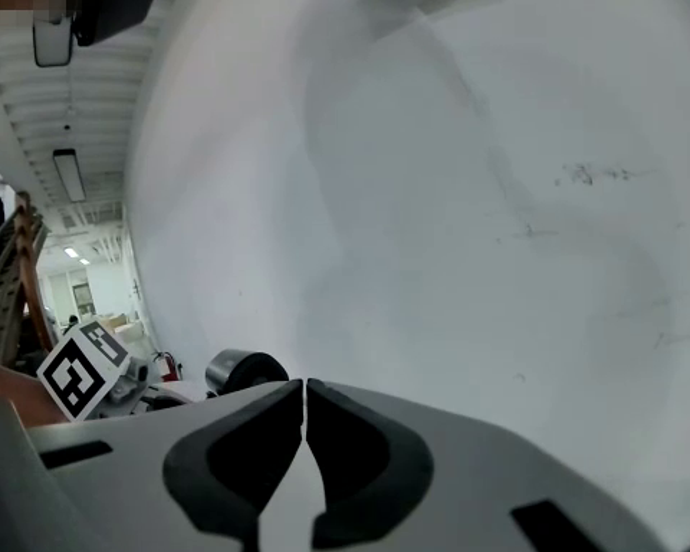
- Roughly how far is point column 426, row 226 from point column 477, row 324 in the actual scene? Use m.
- 0.112 m
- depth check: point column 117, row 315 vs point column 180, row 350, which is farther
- point column 117, row 315
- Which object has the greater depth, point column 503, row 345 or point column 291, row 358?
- point column 291, row 358
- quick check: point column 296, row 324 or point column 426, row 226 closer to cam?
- point column 426, row 226
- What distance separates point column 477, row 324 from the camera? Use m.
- 0.208 m
